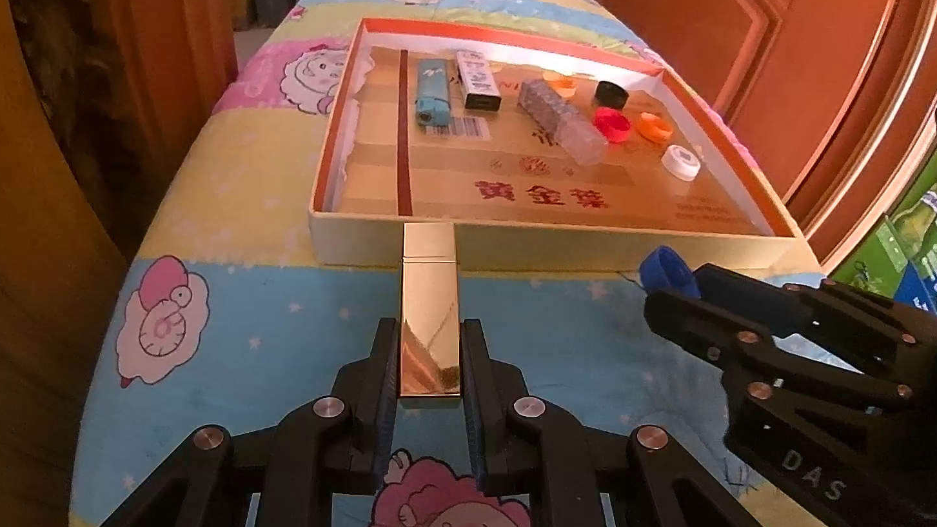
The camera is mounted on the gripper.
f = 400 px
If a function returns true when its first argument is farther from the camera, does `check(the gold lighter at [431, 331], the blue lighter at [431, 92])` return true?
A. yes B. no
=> B. no
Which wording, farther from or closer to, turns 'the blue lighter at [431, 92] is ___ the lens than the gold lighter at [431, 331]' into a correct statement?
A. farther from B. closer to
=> A. farther from
